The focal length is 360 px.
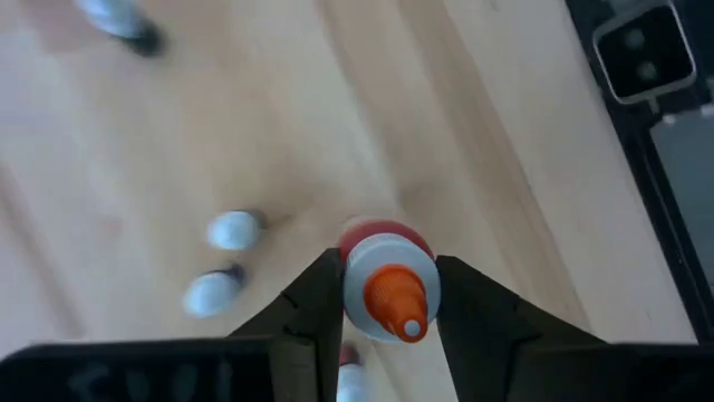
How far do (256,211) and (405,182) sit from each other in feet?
0.275

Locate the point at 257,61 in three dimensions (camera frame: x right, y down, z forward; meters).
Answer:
(-0.055, -0.076, 0.193)

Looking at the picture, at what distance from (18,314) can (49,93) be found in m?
0.114

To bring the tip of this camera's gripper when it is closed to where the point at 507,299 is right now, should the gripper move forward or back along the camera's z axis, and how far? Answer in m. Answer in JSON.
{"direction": "back", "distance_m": 0.035}

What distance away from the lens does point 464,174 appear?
20.8cm

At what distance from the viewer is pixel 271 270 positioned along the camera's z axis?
197mm

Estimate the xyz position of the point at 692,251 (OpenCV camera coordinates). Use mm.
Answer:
(210, 30, 226)

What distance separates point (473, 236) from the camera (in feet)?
0.687

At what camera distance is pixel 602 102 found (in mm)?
216

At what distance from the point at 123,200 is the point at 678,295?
0.332m

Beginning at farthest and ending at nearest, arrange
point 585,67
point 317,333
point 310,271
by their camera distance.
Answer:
point 585,67
point 310,271
point 317,333

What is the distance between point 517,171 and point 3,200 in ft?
0.899

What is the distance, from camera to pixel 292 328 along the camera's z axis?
61mm

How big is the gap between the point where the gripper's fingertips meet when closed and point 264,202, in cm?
10.8

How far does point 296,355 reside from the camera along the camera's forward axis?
0.160 ft

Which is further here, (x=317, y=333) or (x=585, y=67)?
(x=585, y=67)

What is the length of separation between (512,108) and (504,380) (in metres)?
0.180

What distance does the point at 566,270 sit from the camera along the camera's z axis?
217mm

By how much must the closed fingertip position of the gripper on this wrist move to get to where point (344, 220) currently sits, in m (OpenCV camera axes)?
(-0.019, -0.010, 0.091)

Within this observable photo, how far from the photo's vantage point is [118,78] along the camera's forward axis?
18.5 centimetres

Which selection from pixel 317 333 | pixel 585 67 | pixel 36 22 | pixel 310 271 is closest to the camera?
pixel 317 333

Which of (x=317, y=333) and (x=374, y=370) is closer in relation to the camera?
(x=317, y=333)

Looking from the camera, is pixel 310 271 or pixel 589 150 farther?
pixel 589 150

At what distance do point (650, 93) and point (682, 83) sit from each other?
0.55 inches

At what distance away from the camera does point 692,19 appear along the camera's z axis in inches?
6.48

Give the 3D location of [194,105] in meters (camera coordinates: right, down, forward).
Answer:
(-0.087, -0.052, 0.190)

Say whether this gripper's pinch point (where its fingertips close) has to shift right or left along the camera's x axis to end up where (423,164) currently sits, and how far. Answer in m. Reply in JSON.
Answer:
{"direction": "right", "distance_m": 0.026}
